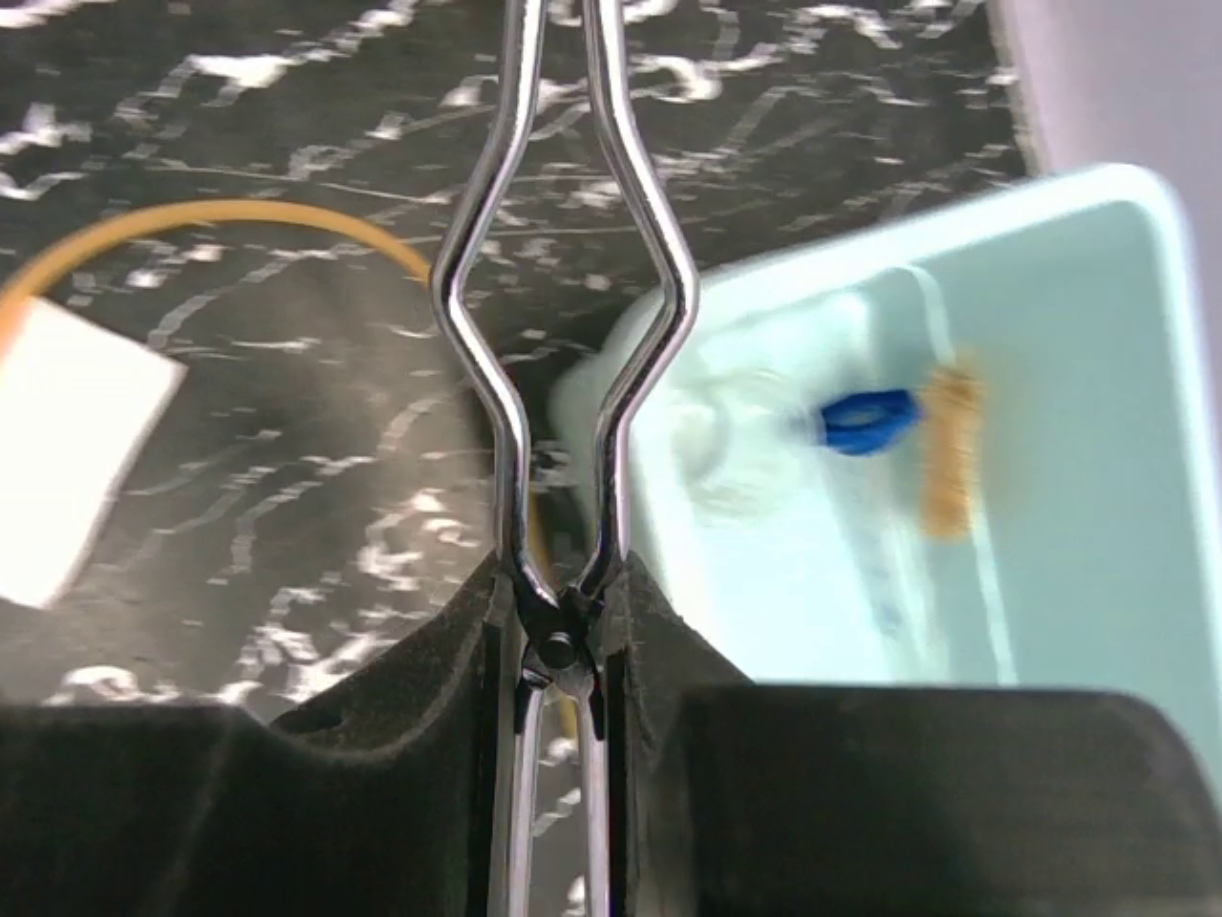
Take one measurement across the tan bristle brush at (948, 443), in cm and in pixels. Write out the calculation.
Actual size ≈ 8.3 cm
Endpoints: (944, 539), (952, 366)
Size in the image = √((952 − 944)² + (539 − 366)²) = 173 px
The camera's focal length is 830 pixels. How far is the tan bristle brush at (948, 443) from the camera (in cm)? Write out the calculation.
Depth = focal length × actual size / size in the image = 830 × 8.3 / 173 = 39.8 cm
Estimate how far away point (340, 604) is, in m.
0.330
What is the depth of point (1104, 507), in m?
0.323
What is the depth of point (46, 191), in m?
0.282
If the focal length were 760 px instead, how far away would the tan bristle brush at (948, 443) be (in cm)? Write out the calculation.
Depth = focal length × actual size / size in the image = 760 × 8.3 / 173 = 36.5 cm
